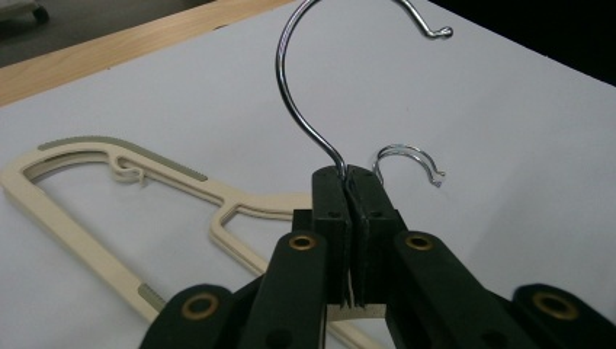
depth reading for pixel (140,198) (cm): 21.8
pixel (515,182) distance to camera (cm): 25.1
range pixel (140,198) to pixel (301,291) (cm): 19.7
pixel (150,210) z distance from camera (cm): 21.3
